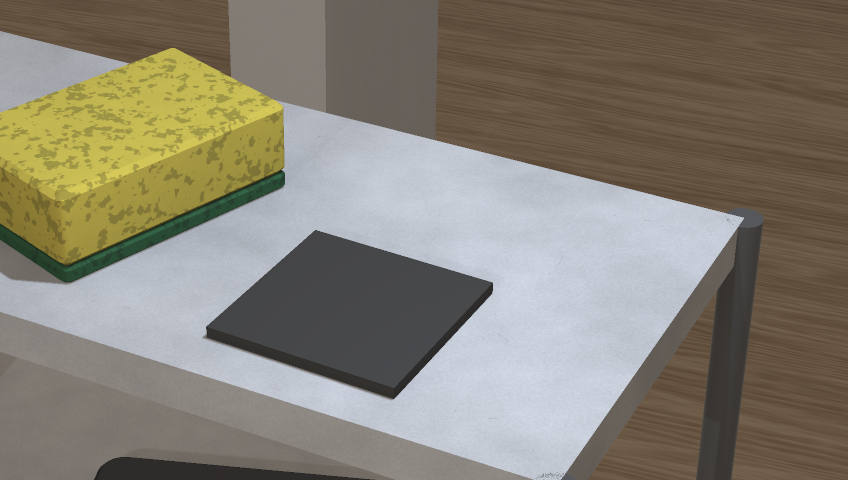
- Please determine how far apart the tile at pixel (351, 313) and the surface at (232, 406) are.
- 5.0 cm
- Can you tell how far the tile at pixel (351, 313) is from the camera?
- The depth is 62.7 cm.
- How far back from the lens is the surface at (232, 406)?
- The surface at (232, 406) sits about 60.5 cm away.
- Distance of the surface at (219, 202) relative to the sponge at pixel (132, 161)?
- I'd say 4.3 cm.
